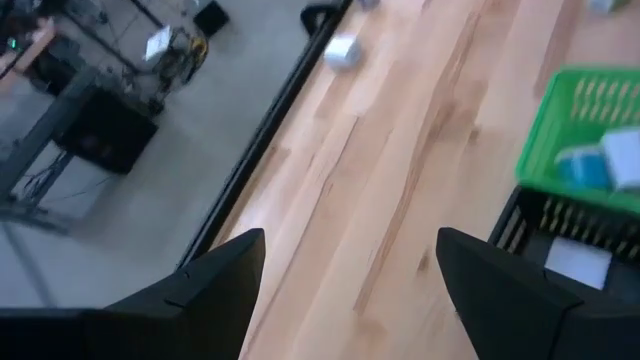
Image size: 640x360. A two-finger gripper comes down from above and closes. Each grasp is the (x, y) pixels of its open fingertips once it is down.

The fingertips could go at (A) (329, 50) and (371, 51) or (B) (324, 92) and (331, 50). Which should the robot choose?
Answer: A

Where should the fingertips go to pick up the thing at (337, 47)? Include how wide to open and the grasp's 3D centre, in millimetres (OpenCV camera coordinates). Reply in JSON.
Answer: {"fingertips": [[334, 78], [362, 37]], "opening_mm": 82, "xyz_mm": [39, -189, 488]}

